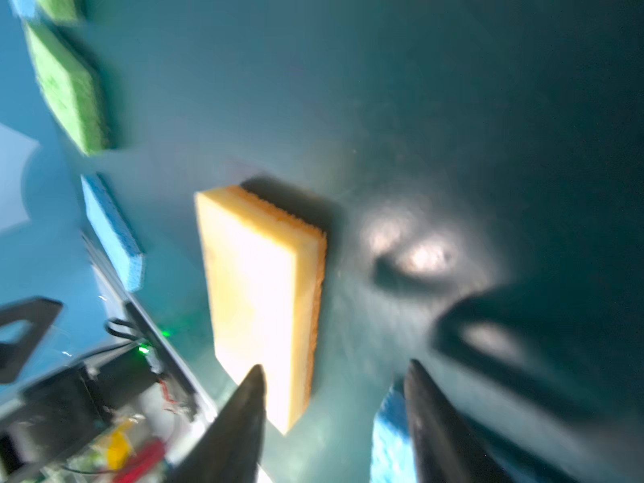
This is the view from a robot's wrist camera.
- Which side of the blue sponge at pixel 125,255 is the yellow foam sponge at pixel 262,250 on in the image, left or right?
Options: right | left
- right
- If a person carried the blue sponge at pixel 125,255 to the yellow foam sponge at pixel 262,250, would they be moving it farther from the camera or closer to the camera?
Options: farther | closer
- closer
